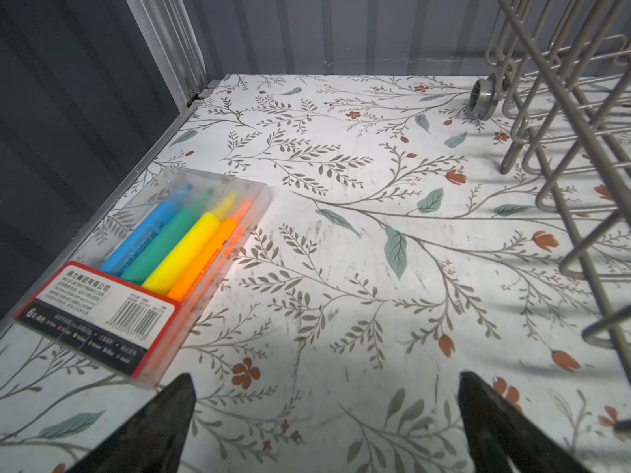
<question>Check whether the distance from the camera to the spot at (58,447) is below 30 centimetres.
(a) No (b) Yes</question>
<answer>(b) Yes</answer>
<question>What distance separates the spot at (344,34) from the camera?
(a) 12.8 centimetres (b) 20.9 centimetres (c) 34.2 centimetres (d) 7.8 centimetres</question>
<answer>(c) 34.2 centimetres</answer>
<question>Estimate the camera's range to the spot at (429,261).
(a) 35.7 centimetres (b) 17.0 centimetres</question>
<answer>(b) 17.0 centimetres</answer>
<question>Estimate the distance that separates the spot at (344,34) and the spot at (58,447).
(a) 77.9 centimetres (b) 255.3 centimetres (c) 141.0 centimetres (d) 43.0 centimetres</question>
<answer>(d) 43.0 centimetres</answer>
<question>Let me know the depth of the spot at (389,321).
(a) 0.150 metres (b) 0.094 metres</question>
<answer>(a) 0.150 metres</answer>
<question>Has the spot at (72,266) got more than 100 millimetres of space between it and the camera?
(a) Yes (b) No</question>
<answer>(a) Yes</answer>
